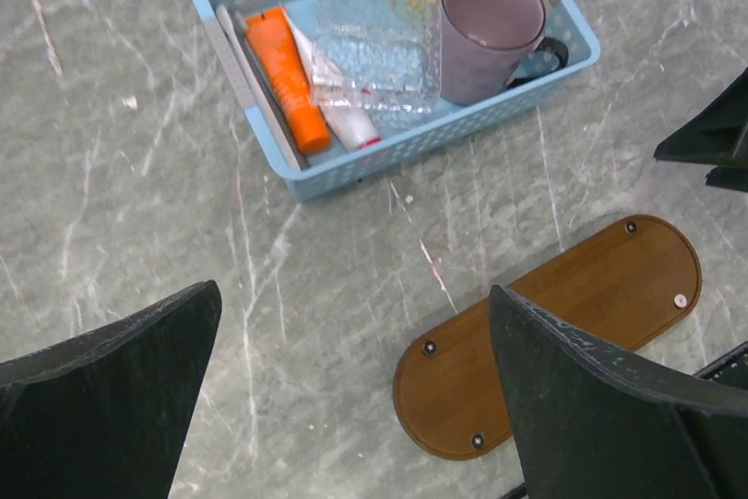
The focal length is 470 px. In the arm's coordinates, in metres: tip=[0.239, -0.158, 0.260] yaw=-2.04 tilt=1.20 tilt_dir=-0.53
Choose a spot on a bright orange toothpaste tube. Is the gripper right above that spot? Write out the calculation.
Bright orange toothpaste tube: pixel (286, 79)
Going straight down, the gripper lands at: (314, 351)
Offset right in the image ~ -0.036 m
Offset up in the image ~ 0.226 m
Image right, in the arm's axes = (cos(yaw), sin(yaw)) = (cos(-2.04), sin(-2.04)) = (-0.452, -0.892)
Image up, in the arm's axes = (-sin(yaw), cos(yaw)) = (0.892, -0.452)
Move = offset right * image right + offset up * image up = -0.036 * (-0.452, -0.892) + 0.226 * (0.892, -0.452) = (0.218, -0.070) m
Goal = tip + move = (0.239, -0.158) + (0.218, -0.070) = (0.457, -0.228) m
Length of the move = sqrt(0.218**2 + (-0.070)**2) = 0.229 m
Lined up (within 0.02 m)? 0.229 >= 0.02, so no
